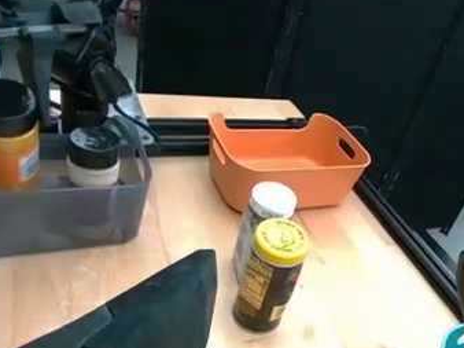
- I want to add a text label beside the black lid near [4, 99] on its side away from the gripper. Should it go to the right or left of the black lid?
= left
- Making a two-panel strip of the black lid and the yellow-lidded jar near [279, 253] arranged as they are in the photo, which panel goes on the left, the black lid or the yellow-lidded jar?
= the black lid
